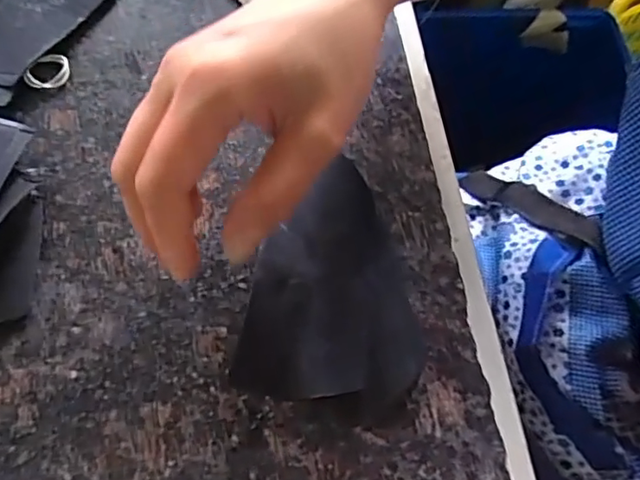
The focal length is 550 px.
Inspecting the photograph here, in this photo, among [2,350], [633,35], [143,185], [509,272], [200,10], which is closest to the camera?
[143,185]

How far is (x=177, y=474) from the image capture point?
0.26 metres

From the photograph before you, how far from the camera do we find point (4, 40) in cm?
30.7

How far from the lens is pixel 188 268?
22.1cm

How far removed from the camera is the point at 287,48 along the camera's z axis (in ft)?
0.65

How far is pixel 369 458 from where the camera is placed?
10.84 inches

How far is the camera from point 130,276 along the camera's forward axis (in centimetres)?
28.5

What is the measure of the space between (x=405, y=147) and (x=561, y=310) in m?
0.15

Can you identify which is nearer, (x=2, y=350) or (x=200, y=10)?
(x=2, y=350)

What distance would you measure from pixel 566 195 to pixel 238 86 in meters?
0.31

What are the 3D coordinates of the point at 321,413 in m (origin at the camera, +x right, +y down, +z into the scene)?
(-0.002, 0.081, 0.277)

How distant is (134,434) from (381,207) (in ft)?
0.57

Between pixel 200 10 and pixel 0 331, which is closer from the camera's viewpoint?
pixel 0 331

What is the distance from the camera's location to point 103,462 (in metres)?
0.26

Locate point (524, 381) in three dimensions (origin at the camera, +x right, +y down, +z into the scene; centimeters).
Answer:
(12.2, 8.4, 37.9)

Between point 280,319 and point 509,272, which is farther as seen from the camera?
point 509,272

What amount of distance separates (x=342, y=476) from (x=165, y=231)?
0.472 ft

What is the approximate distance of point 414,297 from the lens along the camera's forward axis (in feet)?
0.99

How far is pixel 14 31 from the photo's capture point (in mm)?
312

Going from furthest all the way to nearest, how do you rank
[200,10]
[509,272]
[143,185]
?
1. [509,272]
2. [200,10]
3. [143,185]

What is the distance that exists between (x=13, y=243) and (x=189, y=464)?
145 mm

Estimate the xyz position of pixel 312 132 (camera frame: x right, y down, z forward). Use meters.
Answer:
(-0.004, -0.042, 0.209)
